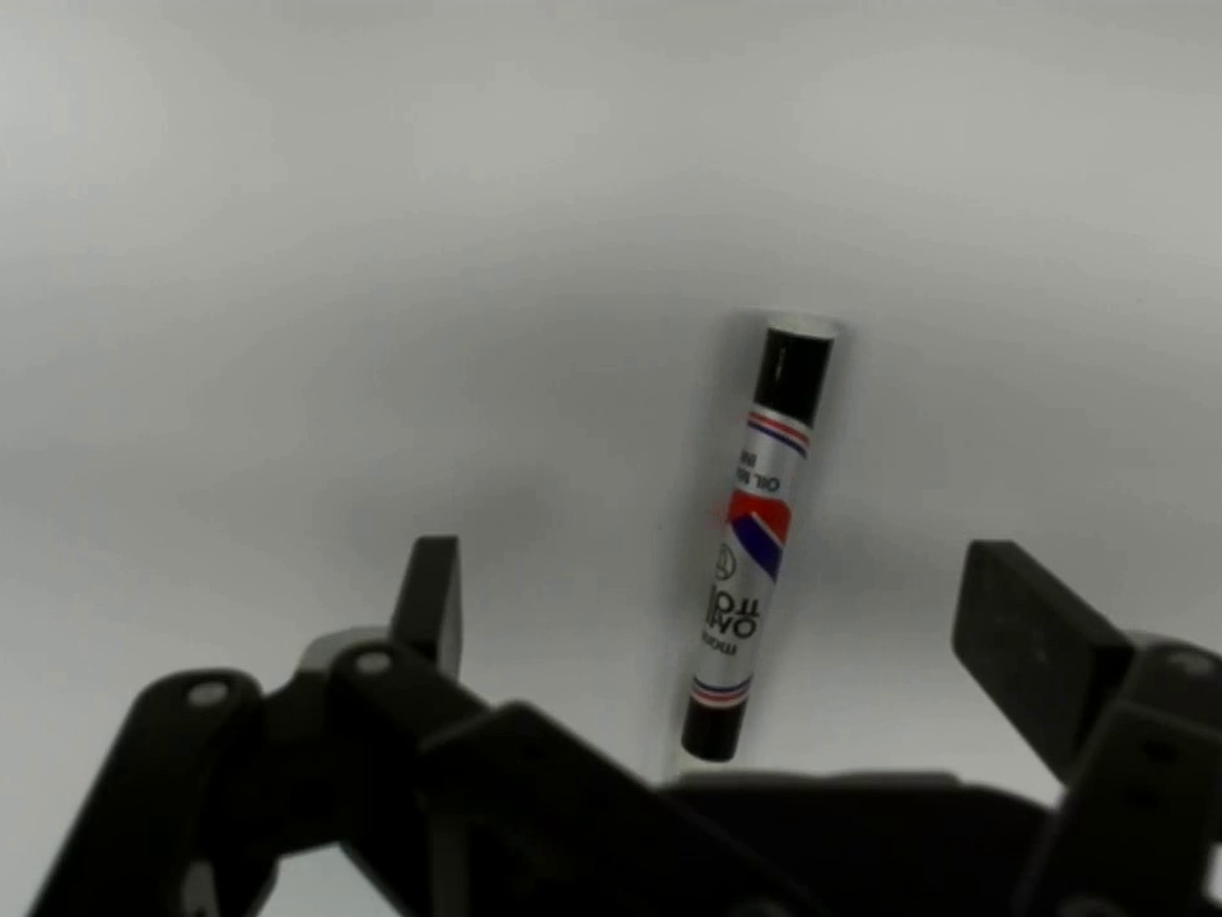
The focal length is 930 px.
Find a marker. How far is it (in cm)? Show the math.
Location: (798, 333)
Opposite edges: (699, 765), (805, 316)
Apparent span = sqrt((805 - 699)**2 + (765 - 316)**2) = 461 px
Real span ~ 12.1 cm
Depth = focal length * real span / apparent span = 930 * 12.1 / 461 = 24.4 cm
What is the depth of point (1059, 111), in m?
0.217
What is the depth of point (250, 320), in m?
0.239
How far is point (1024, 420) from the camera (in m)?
0.236
